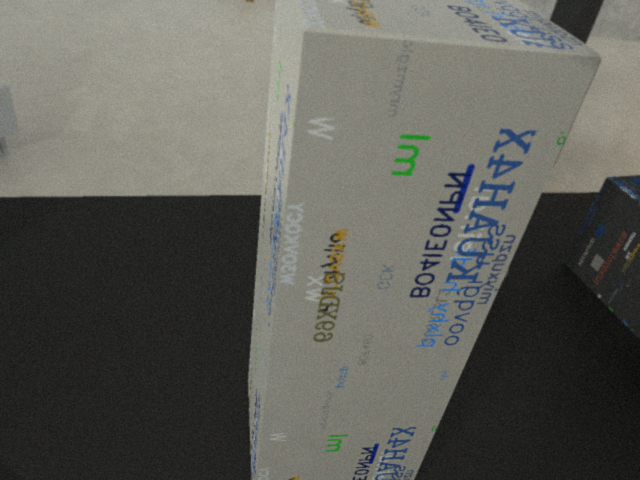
Operator: Can you measure point (559, 110) to point (439, 304)? Give it in cm.
Robot: 6.3 centimeters
Operator: Given 30 centimeters, is point (439, 304) nearer the camera than that?
Robot: Yes
Operator: What's the distance to point (397, 81) from the camera position? Give it in cm.
Robot: 11.5 centimeters
Operator: Estimate how far from the lens point (198, 93) is. Give it in cm.
Robot: 207.1 centimeters
Operator: Which has more distance from the camera: point (580, 67) or point (78, 286)?
Robot: Point (78, 286)
Operator: Is point (559, 110) further back in the scene than point (529, 398)?
Robot: No
